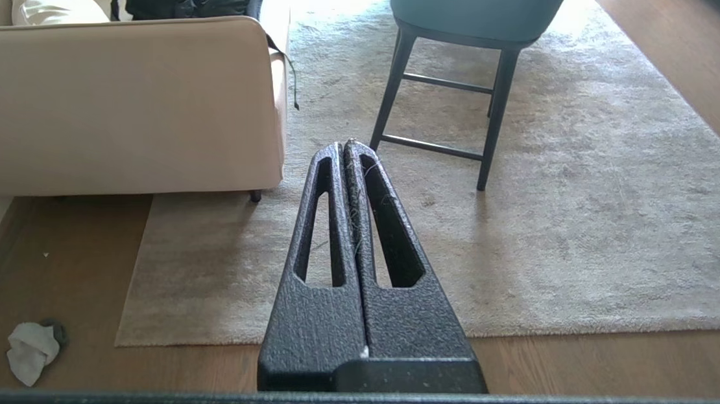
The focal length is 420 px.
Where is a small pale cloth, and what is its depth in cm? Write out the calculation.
Location: (33, 343)
Opposite edges: (11, 334), (48, 363)
Size in the image = √((48 − 11)² + (363 − 334)²) = 47 px
Physical size ≈ 11.4 cm
Distance = focal length × physical size / size in the image = 420 × 11.4 / 47 = 101.9 cm
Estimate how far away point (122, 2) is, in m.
1.201
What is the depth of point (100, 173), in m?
1.123
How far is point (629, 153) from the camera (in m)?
1.434
